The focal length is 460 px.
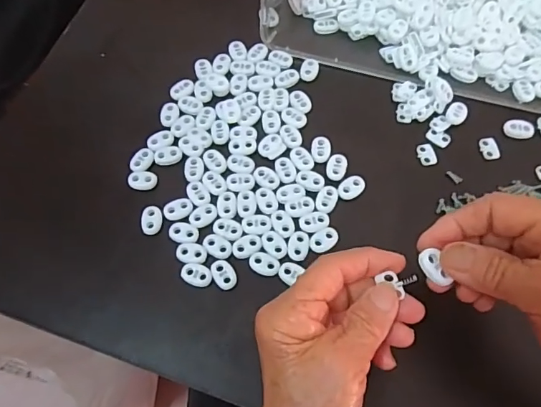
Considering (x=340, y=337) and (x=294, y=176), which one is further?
(x=294, y=176)

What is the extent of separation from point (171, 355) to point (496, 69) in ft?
1.131

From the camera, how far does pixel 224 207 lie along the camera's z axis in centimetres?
34.9

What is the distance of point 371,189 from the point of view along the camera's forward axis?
358 mm

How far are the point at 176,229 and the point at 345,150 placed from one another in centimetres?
14.8

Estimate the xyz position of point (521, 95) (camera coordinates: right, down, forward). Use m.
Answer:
(0.206, -0.088, 0.385)

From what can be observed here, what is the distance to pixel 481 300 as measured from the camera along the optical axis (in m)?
0.266

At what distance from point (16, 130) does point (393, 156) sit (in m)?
0.309

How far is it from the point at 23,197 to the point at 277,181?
202mm

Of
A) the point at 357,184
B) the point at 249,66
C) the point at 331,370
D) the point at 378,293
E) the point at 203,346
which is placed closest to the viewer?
the point at 331,370

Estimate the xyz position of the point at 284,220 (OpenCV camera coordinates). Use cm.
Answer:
(1.0, 1.3, 34.4)

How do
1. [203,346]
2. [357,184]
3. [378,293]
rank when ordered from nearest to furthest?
[378,293] < [203,346] < [357,184]

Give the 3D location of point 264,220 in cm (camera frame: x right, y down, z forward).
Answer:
(-0.5, 1.3, 34.4)

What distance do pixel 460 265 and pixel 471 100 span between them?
196 millimetres

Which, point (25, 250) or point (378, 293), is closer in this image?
point (378, 293)

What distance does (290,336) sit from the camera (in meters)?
0.223

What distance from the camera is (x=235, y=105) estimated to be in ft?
1.254

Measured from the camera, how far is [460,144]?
0.376 m

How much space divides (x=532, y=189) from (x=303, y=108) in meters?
0.188

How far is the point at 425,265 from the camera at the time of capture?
25.8cm

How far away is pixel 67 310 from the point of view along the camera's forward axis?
0.318 metres

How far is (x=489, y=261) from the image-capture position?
24.5cm

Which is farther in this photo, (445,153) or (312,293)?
(445,153)
